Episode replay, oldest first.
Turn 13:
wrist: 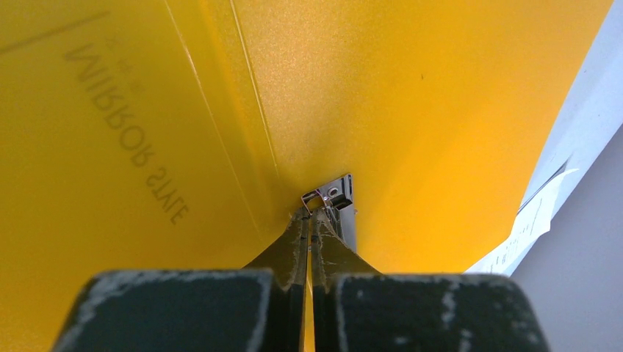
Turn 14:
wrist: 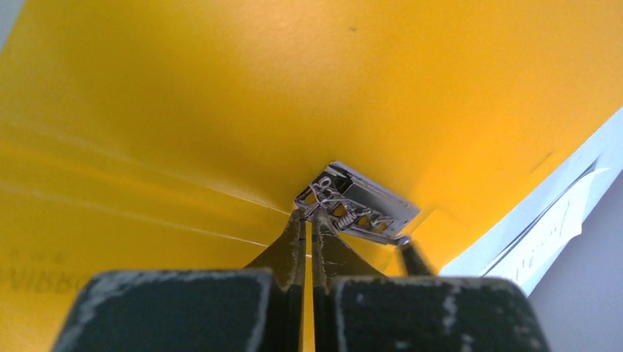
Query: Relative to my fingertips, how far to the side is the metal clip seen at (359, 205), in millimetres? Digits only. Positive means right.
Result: 26
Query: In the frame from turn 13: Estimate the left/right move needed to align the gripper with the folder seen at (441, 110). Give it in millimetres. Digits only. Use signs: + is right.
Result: 71
